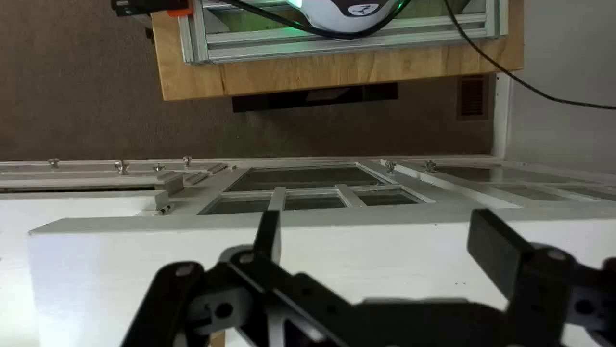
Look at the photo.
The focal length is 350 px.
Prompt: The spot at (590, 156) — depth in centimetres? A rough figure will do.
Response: about 60 cm

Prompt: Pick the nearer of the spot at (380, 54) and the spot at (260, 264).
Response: the spot at (260, 264)

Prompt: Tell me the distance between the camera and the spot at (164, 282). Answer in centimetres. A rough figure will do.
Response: about 10 cm

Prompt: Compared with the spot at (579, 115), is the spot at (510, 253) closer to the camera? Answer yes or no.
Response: yes

